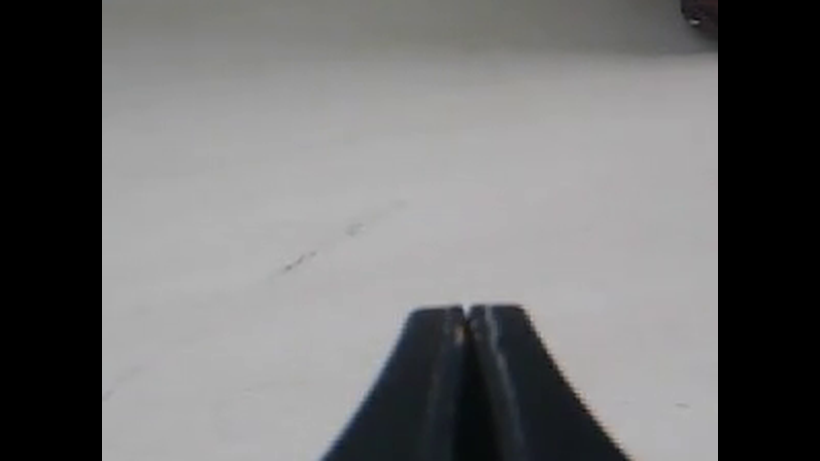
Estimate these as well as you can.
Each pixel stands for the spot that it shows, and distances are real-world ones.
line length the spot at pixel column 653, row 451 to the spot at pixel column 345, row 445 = 22.7 centimetres
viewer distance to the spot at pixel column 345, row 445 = 8.9 centimetres
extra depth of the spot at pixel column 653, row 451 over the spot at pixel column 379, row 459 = 21.3 centimetres
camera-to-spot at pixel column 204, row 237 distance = 39.3 centimetres
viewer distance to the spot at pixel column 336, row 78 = 46.3 centimetres
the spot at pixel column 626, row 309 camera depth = 33.8 centimetres
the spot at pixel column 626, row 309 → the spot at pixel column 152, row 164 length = 21.1 centimetres
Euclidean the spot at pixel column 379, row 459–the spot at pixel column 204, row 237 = 31.7 centimetres
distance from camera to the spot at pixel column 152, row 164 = 43.3 centimetres
